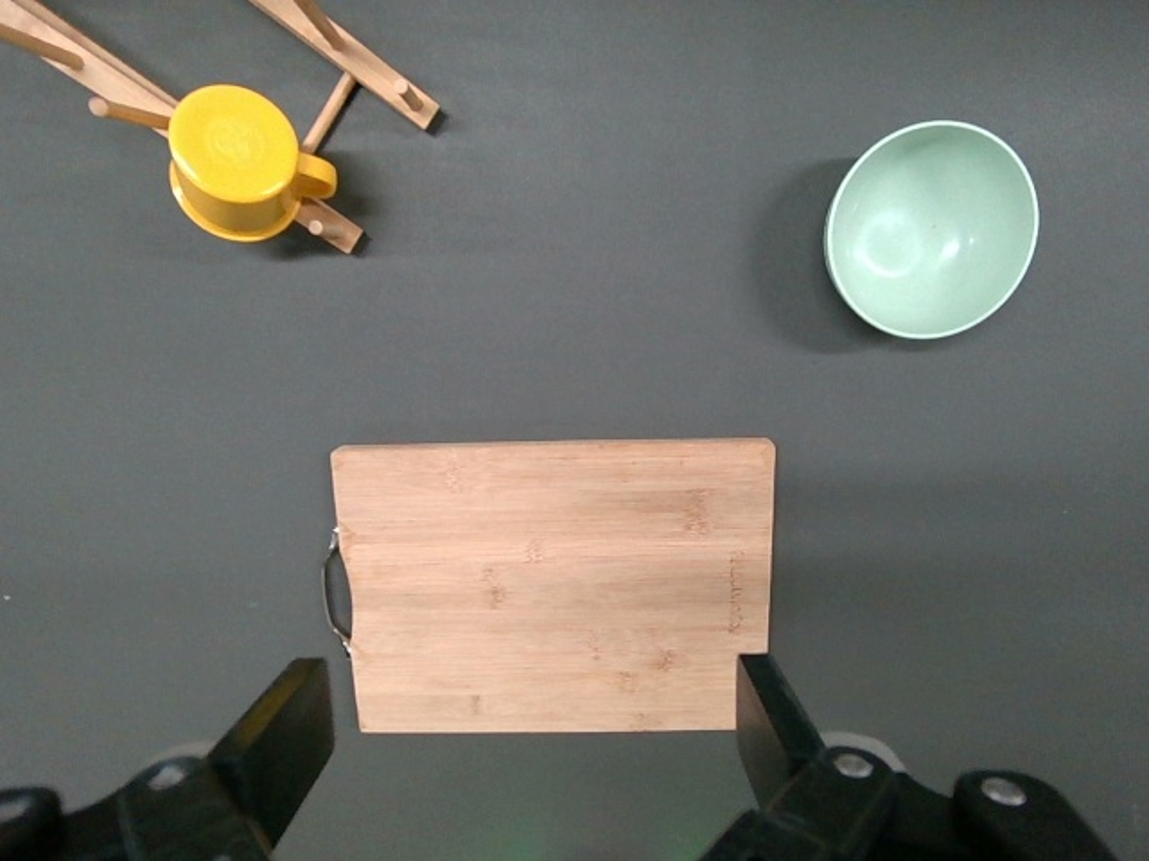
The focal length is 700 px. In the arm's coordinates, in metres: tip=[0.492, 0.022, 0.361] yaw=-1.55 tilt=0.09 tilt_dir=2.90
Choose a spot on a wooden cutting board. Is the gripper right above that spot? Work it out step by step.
Wooden cutting board: at (548, 587)
Spot straight below the gripper: (578, 434)
Offset right in the image ≈ -0.025 m
Offset up in the image ≈ -0.118 m
Image right, in the arm's axes = (cos(yaw), sin(yaw)) = (cos(-1.55), sin(-1.55)) = (0.021, -1.000)
Image up, in the arm's axes = (-sin(yaw), cos(yaw)) = (1.000, 0.021)
Move = offset right × image right + offset up × image up = -0.025 × (0.021, -1.000) + (-0.118) × (1.000, 0.021) = (-0.119, 0.023) m
Target = tip + move = (0.492, 0.022) + (-0.119, 0.023) = (0.373, 0.045) m
Length of the move = √((-0.119)² + 0.023²) = 0.121 m
Lined up (within 0.02 m)? 0.121 ≥ 0.02, so no
